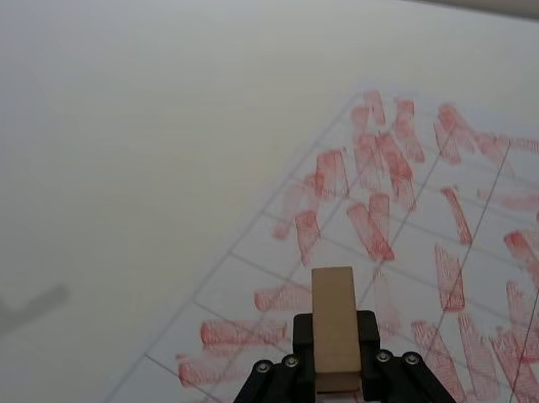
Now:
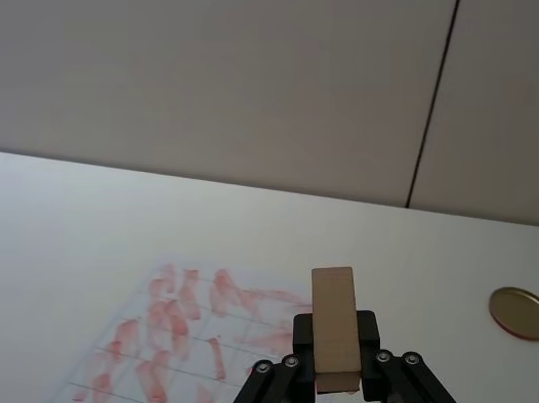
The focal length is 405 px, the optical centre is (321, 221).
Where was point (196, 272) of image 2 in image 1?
[411, 104]
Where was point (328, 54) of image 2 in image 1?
out of view
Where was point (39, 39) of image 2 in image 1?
out of view
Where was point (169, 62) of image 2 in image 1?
out of view
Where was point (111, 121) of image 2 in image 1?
out of view
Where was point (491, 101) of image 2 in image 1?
out of view
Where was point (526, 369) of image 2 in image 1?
out of view
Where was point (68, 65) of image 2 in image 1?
out of view
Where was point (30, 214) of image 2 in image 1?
[199, 21]
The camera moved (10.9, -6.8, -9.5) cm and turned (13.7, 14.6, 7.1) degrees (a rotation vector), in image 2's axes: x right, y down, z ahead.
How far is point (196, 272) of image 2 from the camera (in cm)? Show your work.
Same point in image 1: (411, 104)
Lens distortion: small
With the camera's turn undone = (411, 104) rotated by (-13.7, -14.6, -7.1) degrees = (296, 202)
Shift in x = 296 - 196 = 100 px
Pixels from centre = 296 - 321 = -25 px
Depth = (focal length * move right - pixels from centre * move ahead) / shift = (405 * 10.9 - (-25) * (-9.5)) / 100 = (4414.5 - 237.5) / 100 = 4177 / 100 = 41.8 cm
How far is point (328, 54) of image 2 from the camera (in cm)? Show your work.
Same point in image 1: out of view, so can't triangulate
Estimated depth: about 42.8 cm
